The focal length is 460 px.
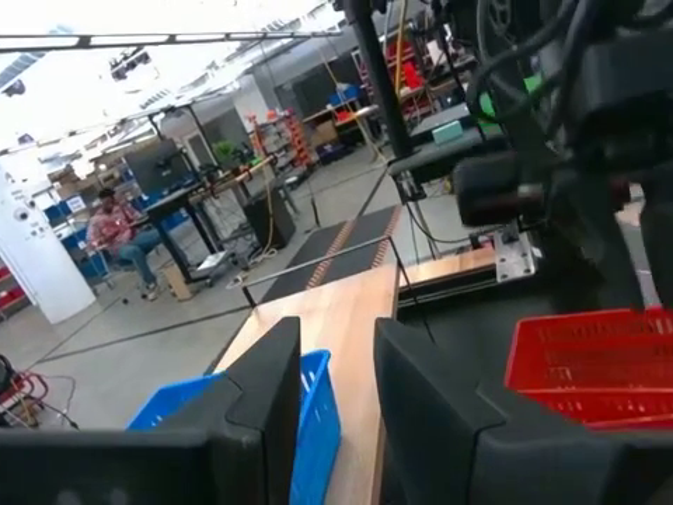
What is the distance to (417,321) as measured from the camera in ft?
2.246

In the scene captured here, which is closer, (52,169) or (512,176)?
(512,176)

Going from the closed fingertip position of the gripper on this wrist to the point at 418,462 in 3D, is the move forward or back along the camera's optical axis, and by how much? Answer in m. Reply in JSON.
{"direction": "back", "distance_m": 0.030}

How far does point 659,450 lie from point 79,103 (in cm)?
539.1

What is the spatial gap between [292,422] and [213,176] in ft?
15.749

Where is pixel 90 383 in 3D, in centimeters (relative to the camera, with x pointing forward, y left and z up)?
(328.9, 187.9, -100.1)

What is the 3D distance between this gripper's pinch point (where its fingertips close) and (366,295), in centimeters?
39.3

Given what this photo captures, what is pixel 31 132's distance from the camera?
4262 mm

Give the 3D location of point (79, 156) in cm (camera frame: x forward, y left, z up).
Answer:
(455.5, 271.4, 101.5)

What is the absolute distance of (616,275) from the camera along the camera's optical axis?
26.1 centimetres

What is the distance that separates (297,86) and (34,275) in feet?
11.502

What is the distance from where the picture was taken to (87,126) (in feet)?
14.828

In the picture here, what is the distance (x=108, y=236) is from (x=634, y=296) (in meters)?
4.751

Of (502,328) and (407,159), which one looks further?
(407,159)

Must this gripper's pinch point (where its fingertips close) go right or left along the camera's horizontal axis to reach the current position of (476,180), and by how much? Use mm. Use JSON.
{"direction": "right", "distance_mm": 84}

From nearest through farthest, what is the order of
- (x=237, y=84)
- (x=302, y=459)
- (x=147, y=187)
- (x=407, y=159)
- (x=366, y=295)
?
(x=302, y=459), (x=366, y=295), (x=407, y=159), (x=147, y=187), (x=237, y=84)

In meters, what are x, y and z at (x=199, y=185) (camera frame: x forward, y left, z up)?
(4.377, 1.351, 0.656)

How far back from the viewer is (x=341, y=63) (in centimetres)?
534.7

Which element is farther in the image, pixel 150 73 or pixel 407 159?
pixel 150 73

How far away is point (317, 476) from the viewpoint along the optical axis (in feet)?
0.855

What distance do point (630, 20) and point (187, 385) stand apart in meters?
0.367

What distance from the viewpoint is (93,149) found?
4.609 meters

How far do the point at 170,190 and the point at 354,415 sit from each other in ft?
14.113

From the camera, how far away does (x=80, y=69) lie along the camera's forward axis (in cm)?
439.5

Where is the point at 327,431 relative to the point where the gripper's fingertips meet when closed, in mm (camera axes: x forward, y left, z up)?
(173, 7, -92)

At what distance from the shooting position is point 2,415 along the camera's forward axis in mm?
2918

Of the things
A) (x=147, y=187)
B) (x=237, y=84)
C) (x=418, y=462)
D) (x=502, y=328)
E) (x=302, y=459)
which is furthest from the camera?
(x=237, y=84)
